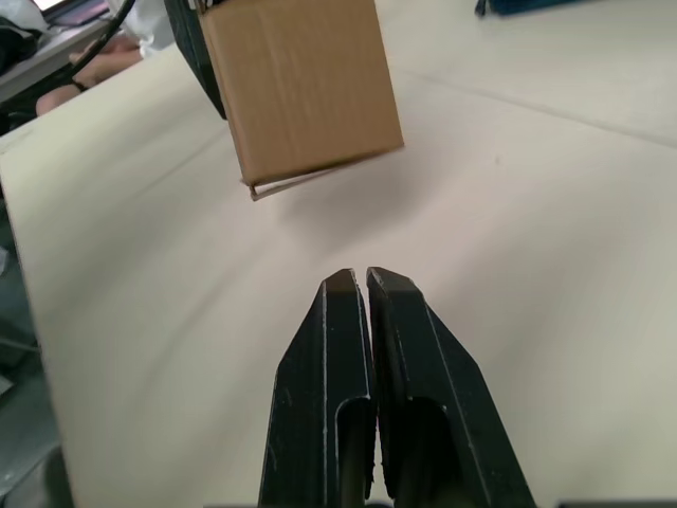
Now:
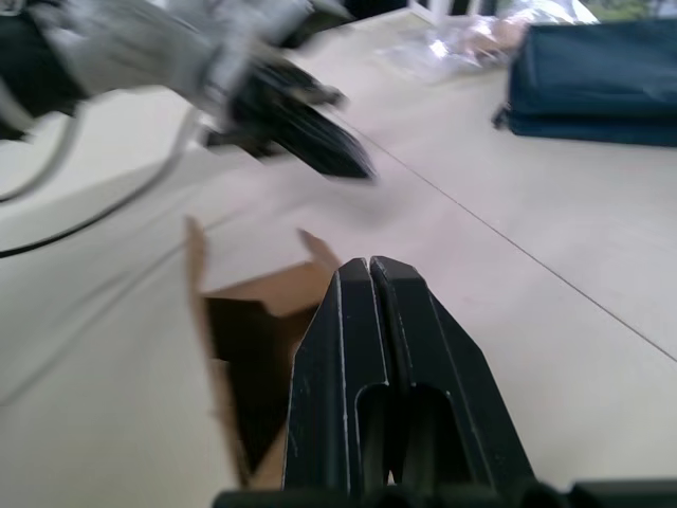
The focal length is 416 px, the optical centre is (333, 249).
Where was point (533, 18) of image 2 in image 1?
out of view
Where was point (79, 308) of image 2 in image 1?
[143, 258]
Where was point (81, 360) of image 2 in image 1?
[162, 295]
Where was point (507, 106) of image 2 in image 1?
out of view
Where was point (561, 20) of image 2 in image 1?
out of view
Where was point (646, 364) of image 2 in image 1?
out of view
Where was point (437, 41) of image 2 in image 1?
out of view
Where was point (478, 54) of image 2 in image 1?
out of view
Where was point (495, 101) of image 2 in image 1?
out of view
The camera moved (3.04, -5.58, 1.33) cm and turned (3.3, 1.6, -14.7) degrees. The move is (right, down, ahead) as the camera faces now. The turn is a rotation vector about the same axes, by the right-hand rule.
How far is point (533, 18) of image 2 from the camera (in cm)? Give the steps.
In image 1: out of view, so can't triangulate
Depth by eye ≈ 50.3 cm
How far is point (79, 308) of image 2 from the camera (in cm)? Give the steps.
In image 1: (143, 258)
Lens distortion: small
Without the rotation = (143, 258) rotated by (-3.3, -1.6, 14.7) degrees = (130, 231)
Parallax in y = 231 - 308 = -77 px
Pixels from centre = 231 - 249 = -18 px
Depth = (focal length · move down - pixels from centre · move ahead) / parallax = (416 · (-5.58) - (-18) · 1.33) / (-77) = (-2321.28 - (-23.94)) / (-77) = -2297.34 / (-77) = 29.8 cm
